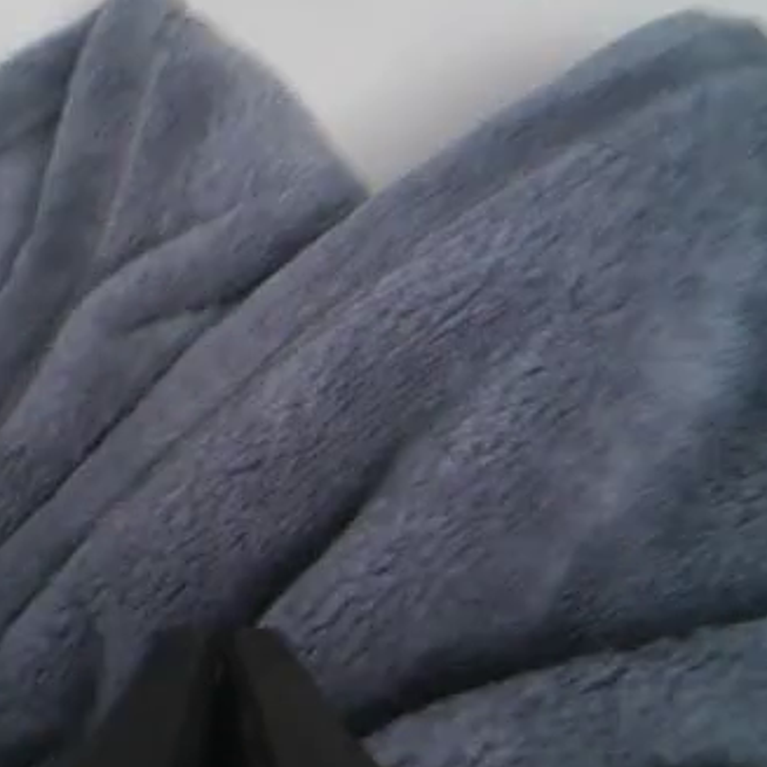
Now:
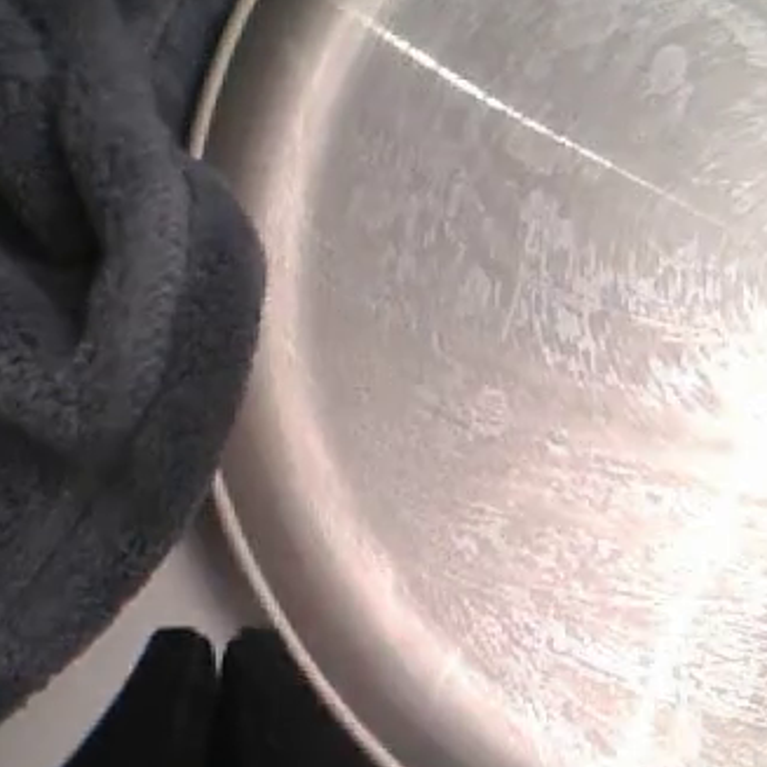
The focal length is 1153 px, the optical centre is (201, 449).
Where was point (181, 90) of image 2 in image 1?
out of view
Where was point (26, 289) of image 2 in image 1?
out of view
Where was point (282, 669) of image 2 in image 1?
on the gripper
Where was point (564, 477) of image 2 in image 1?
out of view
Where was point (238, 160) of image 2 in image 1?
out of view
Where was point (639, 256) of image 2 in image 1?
out of view
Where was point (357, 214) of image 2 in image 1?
out of view
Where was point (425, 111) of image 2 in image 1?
out of view
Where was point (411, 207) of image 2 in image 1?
out of view
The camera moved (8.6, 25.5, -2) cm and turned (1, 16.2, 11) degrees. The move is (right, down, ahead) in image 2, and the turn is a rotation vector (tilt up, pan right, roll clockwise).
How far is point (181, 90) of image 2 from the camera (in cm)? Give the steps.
Match in image 1: out of view, so can't triangulate
Depth by eye ≈ 23.9 cm
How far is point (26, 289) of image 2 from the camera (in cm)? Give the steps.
Match in image 1: out of view, so can't triangulate
Depth by eye ≈ 21.4 cm
